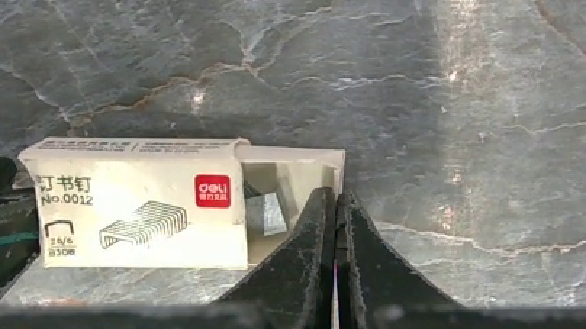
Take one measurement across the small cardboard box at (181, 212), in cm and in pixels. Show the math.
Physical size ~ 3.3 cm
Opposite edges: (181, 267), (182, 140)
Apparent size = sqrt((182 - 181)**2 + (267 - 140)**2) = 127 px
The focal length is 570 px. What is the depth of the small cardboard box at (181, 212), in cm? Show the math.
Distance = focal length * physical size / apparent size = 570 * 3.3 / 127 = 14.8 cm
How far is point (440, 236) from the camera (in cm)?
15.9
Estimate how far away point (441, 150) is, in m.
0.150
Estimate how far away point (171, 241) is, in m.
0.146
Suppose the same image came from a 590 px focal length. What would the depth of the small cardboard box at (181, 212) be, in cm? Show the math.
Distance = focal length * physical size / apparent size = 590 * 3.3 / 127 = 15.3 cm
